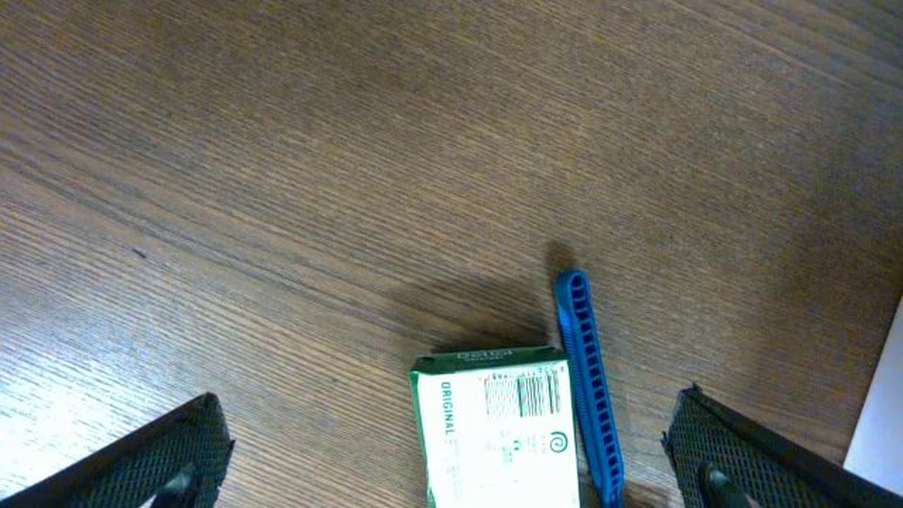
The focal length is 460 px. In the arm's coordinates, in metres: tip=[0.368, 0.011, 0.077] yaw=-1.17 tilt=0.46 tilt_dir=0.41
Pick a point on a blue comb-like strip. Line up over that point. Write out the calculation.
Blue comb-like strip: pixel (572, 284)
Spot straight below the gripper: (450, 344)
Offset right in the image ≈ 0.046 m
Offset up in the image ≈ 0.024 m
Image right, in the arm's axes = (cos(yaw), sin(yaw)) = (cos(-1.17), sin(-1.17)) = (0.390, -0.921)
Image up, in the arm's axes = (-sin(yaw), cos(yaw)) = (0.921, 0.390)
Move = offset right × image right + offset up × image up = 0.046 × (0.390, -0.921) + 0.024 × (0.921, 0.390) = (0.040, -0.033) m
New position = tip + move = (0.368, 0.011) + (0.040, -0.033) = (0.408, -0.022) m
Length of the move = √(0.040² + (-0.033)²) = 0.052 m
Lined up before the move (within 0.02 m)? 0.052 ≥ 0.02, so no
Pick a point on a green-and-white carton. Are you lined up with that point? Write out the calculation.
Green-and-white carton: pixel (494, 411)
Spot straight below the gripper: (450, 344)
Offset right in the image ≈ 0.015 m
Offset up in the image ≈ -0.018 m
Image right, in the arm's axes = (cos(yaw), sin(yaw)) = (cos(-1.17), sin(-1.17)) = (0.390, -0.921)
Image up, in the arm's axes = (-sin(yaw), cos(yaw)) = (0.921, 0.390)
Move = offset right × image right + offset up × image up = 0.015 × (0.390, -0.921) + (-0.018) × (0.921, 0.390) = (-0.011, -0.021) m
New position = tip + move = (0.368, 0.011) + (-0.011, -0.021) = (0.357, -0.010) m
Length of the move = √((-0.011)² + (-0.021)²) = 0.024 m
Lined up (within 0.02 m)? 0.024 ≥ 0.02, so no
